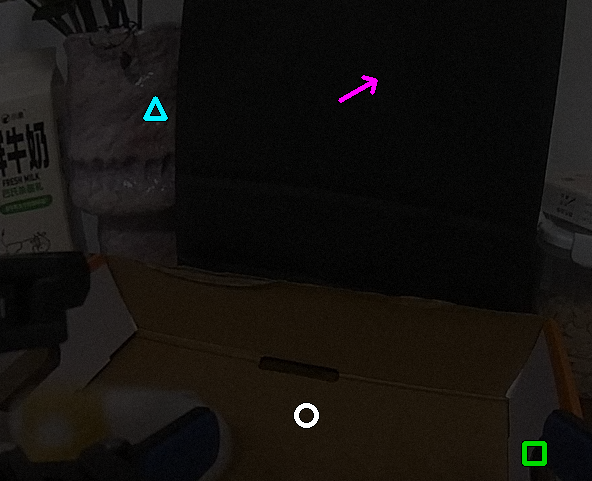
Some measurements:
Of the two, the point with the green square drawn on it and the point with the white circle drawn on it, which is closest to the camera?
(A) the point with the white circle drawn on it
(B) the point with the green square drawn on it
B
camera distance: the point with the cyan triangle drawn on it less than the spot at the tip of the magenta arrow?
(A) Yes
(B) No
B
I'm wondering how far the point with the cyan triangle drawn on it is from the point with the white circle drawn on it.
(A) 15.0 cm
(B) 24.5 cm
B
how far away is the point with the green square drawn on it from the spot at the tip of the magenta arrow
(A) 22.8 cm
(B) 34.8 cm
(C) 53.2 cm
A
